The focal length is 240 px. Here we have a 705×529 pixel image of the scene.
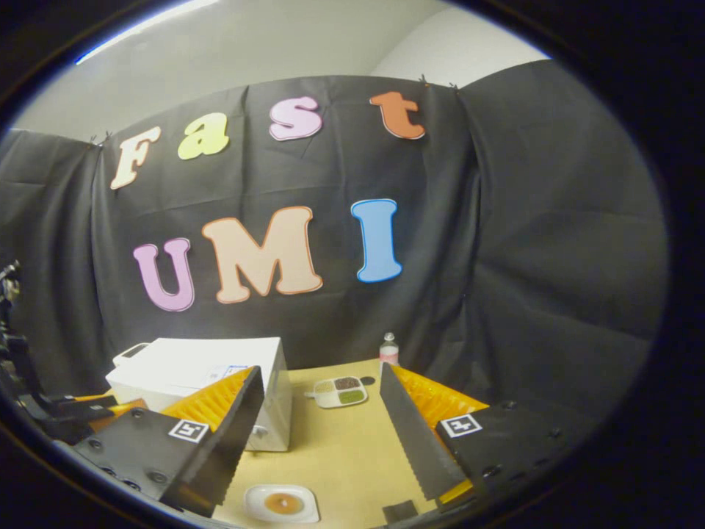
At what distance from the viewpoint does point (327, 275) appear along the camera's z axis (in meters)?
0.759

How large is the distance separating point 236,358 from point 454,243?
0.835 metres

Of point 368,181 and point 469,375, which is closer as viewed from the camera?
point 368,181

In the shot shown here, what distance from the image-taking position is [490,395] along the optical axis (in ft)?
2.406

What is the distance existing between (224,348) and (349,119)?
92.9 centimetres

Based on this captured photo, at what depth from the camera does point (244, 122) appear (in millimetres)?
632

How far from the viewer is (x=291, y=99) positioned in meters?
0.655

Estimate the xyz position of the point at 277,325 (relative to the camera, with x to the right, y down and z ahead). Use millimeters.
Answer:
(-251, 237, 750)

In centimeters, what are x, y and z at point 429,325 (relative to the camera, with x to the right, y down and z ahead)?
(31.6, 27.1, 87.4)

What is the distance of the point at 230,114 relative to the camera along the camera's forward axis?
2.042ft

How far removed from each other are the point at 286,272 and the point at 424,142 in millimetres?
762

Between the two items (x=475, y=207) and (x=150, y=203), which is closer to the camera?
(x=150, y=203)

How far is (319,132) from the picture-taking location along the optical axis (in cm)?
69.0

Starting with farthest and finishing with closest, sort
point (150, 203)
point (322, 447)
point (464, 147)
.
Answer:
point (464, 147) > point (150, 203) > point (322, 447)

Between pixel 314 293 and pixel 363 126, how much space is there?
0.700 meters

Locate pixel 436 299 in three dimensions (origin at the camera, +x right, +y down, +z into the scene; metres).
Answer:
(0.330, 0.150, 0.864)

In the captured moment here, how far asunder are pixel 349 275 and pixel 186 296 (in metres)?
0.593

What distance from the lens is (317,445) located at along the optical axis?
1.327ft

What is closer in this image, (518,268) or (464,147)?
(518,268)

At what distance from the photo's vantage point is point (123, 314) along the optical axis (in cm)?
60.9

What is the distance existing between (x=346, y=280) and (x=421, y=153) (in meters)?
0.610

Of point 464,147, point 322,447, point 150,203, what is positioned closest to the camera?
point 322,447

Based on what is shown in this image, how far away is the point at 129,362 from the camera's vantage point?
34.7cm
